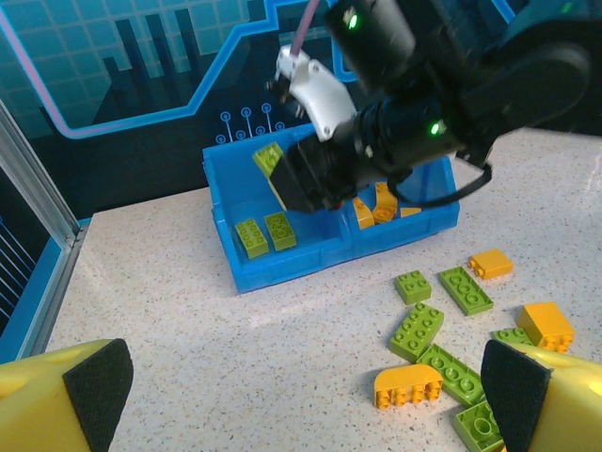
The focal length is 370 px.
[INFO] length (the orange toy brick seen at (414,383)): 0.062 meters
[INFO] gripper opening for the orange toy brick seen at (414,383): 0.034 meters
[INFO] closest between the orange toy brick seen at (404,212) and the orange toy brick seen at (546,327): the orange toy brick seen at (546,327)
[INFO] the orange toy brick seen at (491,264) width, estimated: 0.045 meters
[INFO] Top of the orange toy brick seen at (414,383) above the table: 0.031 meters
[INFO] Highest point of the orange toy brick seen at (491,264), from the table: 0.016 meters
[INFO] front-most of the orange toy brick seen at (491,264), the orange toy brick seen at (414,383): the orange toy brick seen at (414,383)
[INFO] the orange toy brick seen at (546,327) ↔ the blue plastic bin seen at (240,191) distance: 0.462 meters
